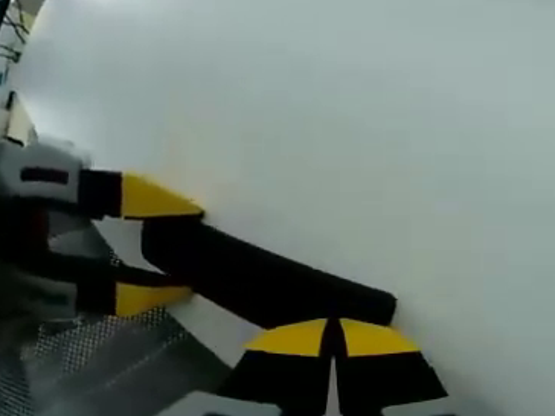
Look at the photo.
Q: Is the surface at (122, 25) nearer to the point the photo was taken from than the surface at (324, 115)? Yes or no?
A: No.
Q: The surface at (324, 115) is how far from the surface at (122, 25)?
A: Straight line: 236 millimetres.
Q: From where the camera sits, does the surface at (291, 171) lie nearer than the surface at (452, 313)? Yes or no?
A: No.
Q: Quick one: depth of the surface at (67, 67)?
A: Its depth is about 310 millimetres.
Q: Tell me how far into the scene the surface at (90, 89) sits, measured from the camera.
A: Approximately 265 millimetres.
Q: Work out how far the surface at (308, 259) is from the camera's viewpoint.
A: The surface at (308, 259) sits about 148 millimetres away.
